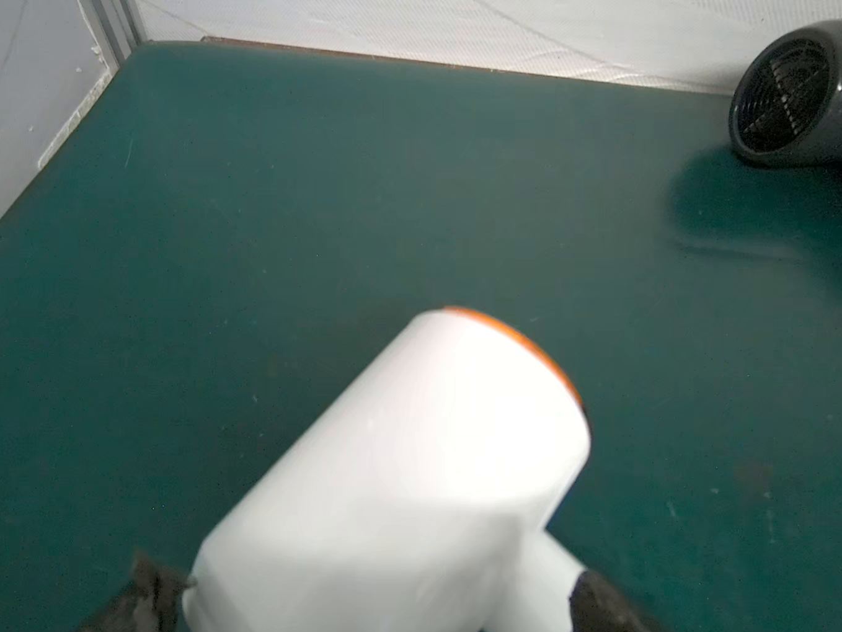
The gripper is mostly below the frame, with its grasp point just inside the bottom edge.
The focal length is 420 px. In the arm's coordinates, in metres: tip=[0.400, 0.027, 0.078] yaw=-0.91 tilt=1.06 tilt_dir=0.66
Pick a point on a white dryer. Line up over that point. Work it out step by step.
White dryer: at (392, 484)
Spot straight below the gripper: (370, 595)
Offset right in the picture ≈ 0.005 m
Offset up in the picture ≈ 0.021 m
Picture right, in the arm's axes = (cos(yaw), sin(yaw)) = (cos(-0.91), sin(-0.91)) = (0.614, -0.790)
Picture up, in the arm's axes = (-sin(yaw), cos(yaw)) = (0.790, 0.614)
Move = offset right · picture right + offset up · picture up = 0.005 · (0.614, -0.790) + 0.021 · (0.790, 0.614) = (0.020, 0.009) m
Target = tip + move = (0.400, 0.027) + (0.020, 0.009) = (0.420, 0.036) m
Distance to move = √(0.020² + 0.009²) = 0.022 m
Lined up before moving (within 0.02 m)? 0.022 ≥ 0.02, so no
